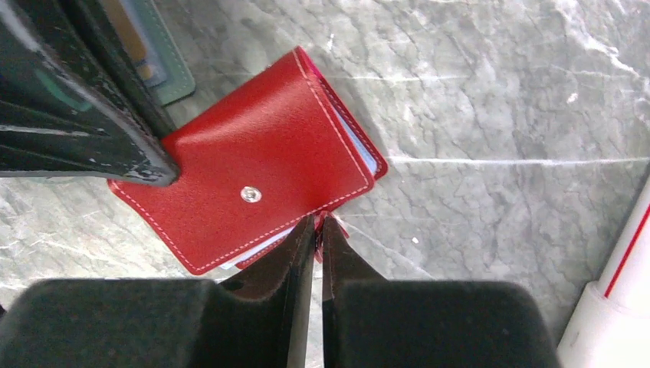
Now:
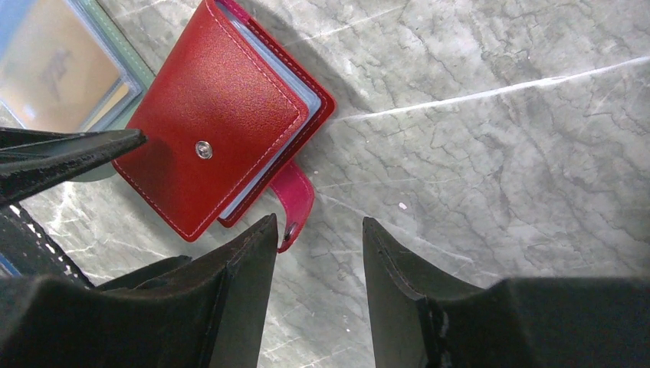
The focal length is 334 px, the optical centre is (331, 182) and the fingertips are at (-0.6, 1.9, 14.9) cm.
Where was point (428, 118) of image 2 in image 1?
[458, 171]
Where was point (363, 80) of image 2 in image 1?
[416, 128]
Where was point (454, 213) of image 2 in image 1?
[455, 250]
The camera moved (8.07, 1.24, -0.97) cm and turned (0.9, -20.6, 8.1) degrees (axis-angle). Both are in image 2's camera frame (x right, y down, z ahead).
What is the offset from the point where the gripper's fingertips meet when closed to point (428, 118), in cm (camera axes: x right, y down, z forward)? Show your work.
In image 1: (458, 171)
Lens distortion: small
Corrected for the turn = (458, 171) rotated by (-0.9, 20.6, -8.1) degrees = (621, 142)
Parallax in x = 621 - 428 = 193 px
Pixels from centre = 621 - 331 = 290 px
Depth = (focal length * move right - pixels from centre * move ahead) / parallax = (334 * 8.07 - 290 * (-0.97)) / 193 = (2695.38 - (-281.3)) / 193 = 2976.68 / 193 = 15.4 cm
Right of the camera = (x - centre x) * depth / focal length = (428 - 331) * 15.4 / 334 = 4.5 cm
Down from the camera = (y - centre y) * depth / focal length = (118 - 182) * 15.4 / 334 = -3.0 cm
Offset = (right, down, depth) - fingertips = (4.5, -3.0, 15.4) - (-0.6, 1.9, 14.9) = (5.1, -4.9, 0.5) cm
Between the fingers? no
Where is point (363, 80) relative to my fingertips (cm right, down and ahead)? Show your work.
In image 1: (416, 128)
Lens distortion: small
Corrected for the turn = (416, 128) rotated by (-0.9, 20.6, -8.1) degrees = (552, 102)
Parallax in x = 552 - 363 = 189 px
Pixels from centre = 552 - 331 = 221 px
Depth = (focal length * move right - pixels from centre * move ahead) / parallax = (334 * 8.07 - 221 * (-0.97)) / 189 = (2695.38 - (-214.37)) / 189 = 2909.75 / 189 = 15.4 cm
Right of the camera = (x - centre x) * depth / focal length = (363 - 331) * 15.4 / 334 = 1.5 cm
Down from the camera = (y - centre y) * depth / focal length = (80 - 182) * 15.4 / 334 = -4.7 cm
Offset = (right, down, depth) - fingertips = (1.5, -4.7, 15.4) - (-0.6, 1.9, 14.9) = (2.1, -6.6, 0.5) cm
Between the fingers? no
